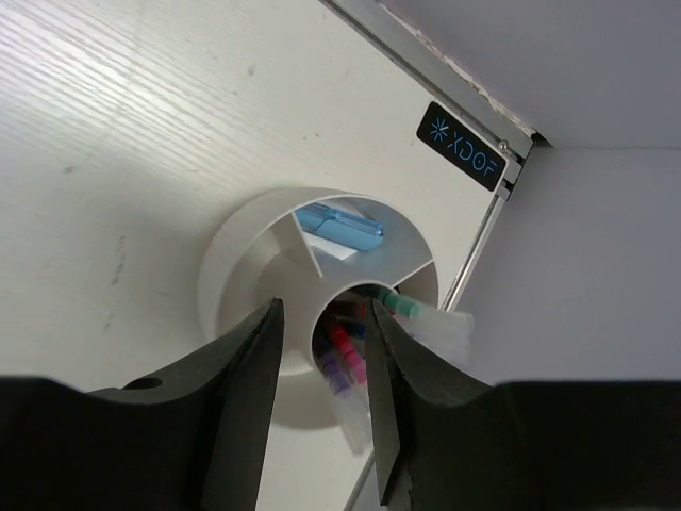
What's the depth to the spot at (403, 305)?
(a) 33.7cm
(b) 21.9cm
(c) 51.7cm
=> b
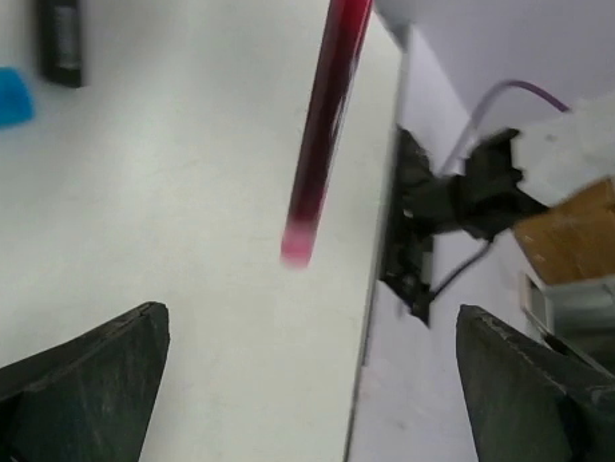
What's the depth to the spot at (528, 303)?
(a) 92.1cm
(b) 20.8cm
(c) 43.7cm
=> a
